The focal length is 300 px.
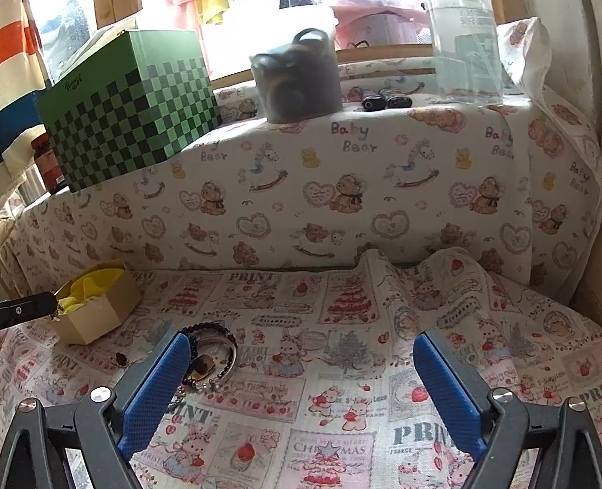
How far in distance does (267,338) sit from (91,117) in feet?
0.90

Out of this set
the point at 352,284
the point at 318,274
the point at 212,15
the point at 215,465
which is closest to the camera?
the point at 215,465

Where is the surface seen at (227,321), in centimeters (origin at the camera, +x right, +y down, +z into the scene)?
(-6.6, 7.0, 25.8)

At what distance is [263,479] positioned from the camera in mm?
131

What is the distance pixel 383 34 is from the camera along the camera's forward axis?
0.33 meters

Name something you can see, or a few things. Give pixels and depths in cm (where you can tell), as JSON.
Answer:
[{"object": "clear bottle", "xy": [464, 17]}, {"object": "small dark ring", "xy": [122, 360]}, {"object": "dark container", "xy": [297, 77], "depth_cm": 22.9}]

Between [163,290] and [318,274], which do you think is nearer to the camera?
[318,274]

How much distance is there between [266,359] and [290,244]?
4.97 inches

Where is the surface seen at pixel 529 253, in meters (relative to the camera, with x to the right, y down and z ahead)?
(0.217, 0.008, 0.220)

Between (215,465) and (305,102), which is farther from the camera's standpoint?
(305,102)

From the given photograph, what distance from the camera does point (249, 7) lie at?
556mm

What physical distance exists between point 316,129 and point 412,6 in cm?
29.4

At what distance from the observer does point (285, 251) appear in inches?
12.18

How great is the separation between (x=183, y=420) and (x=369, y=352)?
5.65 inches

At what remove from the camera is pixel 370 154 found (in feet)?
0.77

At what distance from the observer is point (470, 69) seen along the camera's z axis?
216 mm

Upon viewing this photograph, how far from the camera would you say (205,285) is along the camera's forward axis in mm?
316

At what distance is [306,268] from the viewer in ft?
1.03
